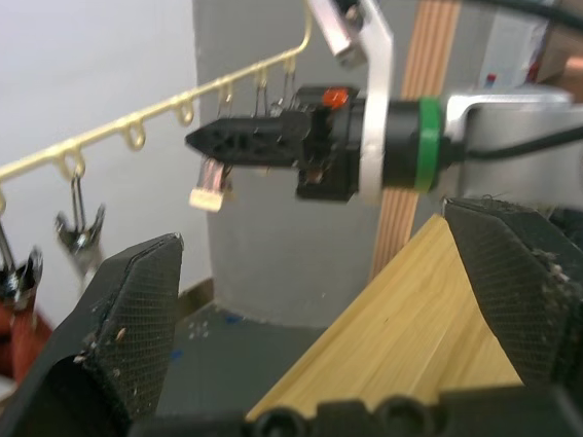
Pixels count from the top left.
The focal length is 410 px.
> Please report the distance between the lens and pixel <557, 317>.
Approximately 6.6 cm.
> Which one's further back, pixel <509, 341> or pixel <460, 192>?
Pixel <460, 192>.
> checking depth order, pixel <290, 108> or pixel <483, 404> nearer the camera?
Pixel <483, 404>.
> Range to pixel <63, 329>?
Approximately 6.6 cm.
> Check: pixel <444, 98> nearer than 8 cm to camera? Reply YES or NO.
NO.
